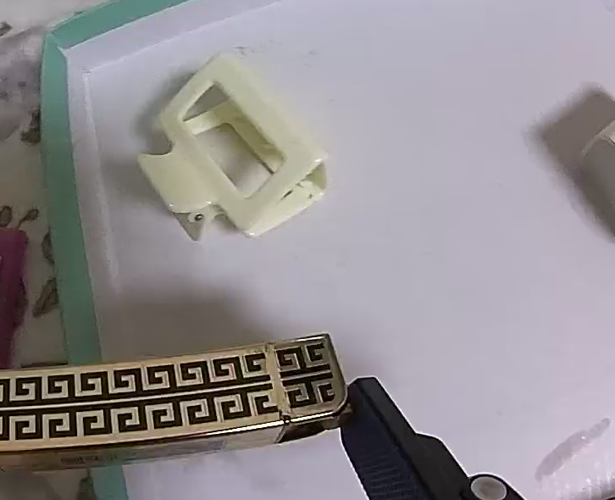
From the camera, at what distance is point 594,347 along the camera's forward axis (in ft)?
0.51

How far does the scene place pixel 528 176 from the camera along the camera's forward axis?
17.1cm

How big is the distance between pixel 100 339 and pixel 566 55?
0.676 feet

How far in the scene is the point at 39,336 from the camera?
17.2 centimetres

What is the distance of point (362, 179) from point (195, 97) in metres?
0.06

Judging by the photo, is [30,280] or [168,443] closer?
[168,443]

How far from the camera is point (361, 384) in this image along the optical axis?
111 millimetres

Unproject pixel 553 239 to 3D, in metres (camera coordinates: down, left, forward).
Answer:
(-0.003, -0.086, 0.165)

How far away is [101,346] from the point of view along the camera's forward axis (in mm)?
157

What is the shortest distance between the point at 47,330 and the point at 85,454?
0.09 metres

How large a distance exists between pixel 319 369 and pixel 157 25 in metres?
0.15

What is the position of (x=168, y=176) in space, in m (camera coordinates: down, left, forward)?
(-0.022, 0.041, 0.151)

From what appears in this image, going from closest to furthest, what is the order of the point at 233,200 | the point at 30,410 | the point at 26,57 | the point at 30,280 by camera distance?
the point at 30,410 → the point at 233,200 → the point at 30,280 → the point at 26,57

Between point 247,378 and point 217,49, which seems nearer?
point 247,378

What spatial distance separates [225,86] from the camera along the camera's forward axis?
153 millimetres

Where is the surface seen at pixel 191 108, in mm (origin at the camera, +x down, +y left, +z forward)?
(-45, 36, 159)

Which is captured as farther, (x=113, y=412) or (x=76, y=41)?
(x=76, y=41)

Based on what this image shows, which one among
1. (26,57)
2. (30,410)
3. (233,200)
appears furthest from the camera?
(26,57)

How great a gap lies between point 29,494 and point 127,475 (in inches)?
1.93

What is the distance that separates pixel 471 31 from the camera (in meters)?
0.19

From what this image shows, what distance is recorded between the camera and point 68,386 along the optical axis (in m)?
0.10

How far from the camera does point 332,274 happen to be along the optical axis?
0.550 ft
